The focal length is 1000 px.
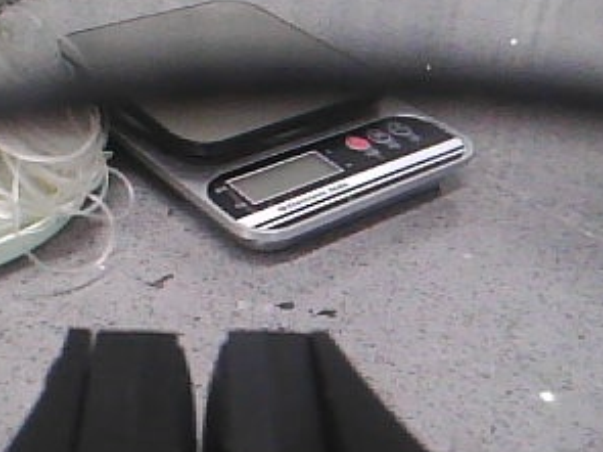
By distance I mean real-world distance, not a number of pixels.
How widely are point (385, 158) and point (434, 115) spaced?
106mm

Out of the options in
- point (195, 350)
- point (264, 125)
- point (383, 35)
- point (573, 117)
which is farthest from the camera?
point (383, 35)

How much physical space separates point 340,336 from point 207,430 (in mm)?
304

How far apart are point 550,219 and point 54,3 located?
0.403 metres

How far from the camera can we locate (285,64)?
0.547 metres

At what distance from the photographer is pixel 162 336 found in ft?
0.366

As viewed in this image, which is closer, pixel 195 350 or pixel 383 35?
pixel 195 350

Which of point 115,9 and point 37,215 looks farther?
point 115,9

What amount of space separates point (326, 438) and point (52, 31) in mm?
570

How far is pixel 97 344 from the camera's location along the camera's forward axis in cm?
11.0

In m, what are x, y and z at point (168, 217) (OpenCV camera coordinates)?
(-0.062, -0.004, 0.466)

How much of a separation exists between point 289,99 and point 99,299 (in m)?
0.159

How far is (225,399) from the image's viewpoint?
104 mm

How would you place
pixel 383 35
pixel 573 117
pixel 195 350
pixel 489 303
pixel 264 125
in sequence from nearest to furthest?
1. pixel 195 350
2. pixel 489 303
3. pixel 264 125
4. pixel 573 117
5. pixel 383 35

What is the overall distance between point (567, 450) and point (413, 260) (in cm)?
11.5

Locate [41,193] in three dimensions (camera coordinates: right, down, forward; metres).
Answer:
(-0.111, -0.014, 0.420)

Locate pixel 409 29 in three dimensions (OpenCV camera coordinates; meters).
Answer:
(0.074, -0.136, 0.696)

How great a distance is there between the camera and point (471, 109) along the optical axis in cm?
59.1

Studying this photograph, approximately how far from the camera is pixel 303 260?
1.468ft

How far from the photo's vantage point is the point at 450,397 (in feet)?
1.259

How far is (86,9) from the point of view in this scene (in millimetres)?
712

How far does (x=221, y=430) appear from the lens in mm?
100
